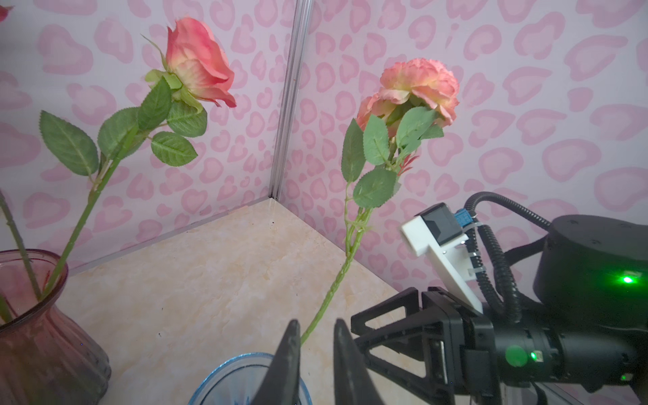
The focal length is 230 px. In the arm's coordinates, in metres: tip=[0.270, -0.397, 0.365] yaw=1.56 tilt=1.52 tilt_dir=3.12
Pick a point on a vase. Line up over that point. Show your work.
Vase: at (55, 367)
Spot straight below the gripper: below the image
Offset right in the image ≈ -0.235 m
Offset up in the image ≈ 0.080 m
Image right, in the arm's axes = (cos(yaw), sin(yaw)) = (cos(1.56), sin(1.56)) = (0.011, 1.000)
Image up, in the arm's axes = (-sin(yaw), cos(yaw)) = (-1.000, 0.011)
Move = offset right · image right + offset up · image up = -0.235 · (0.011, 1.000) + 0.080 · (-1.000, 0.011) = (-0.083, -0.234) m
Target = tip + move = (0.270, -0.397) + (-0.083, -0.234) = (0.187, -0.631) m
Distance to move = √((-0.083)² + (-0.234)²) = 0.248 m
Already lined up (within 0.02 m)? 0.248 ≥ 0.02, so no
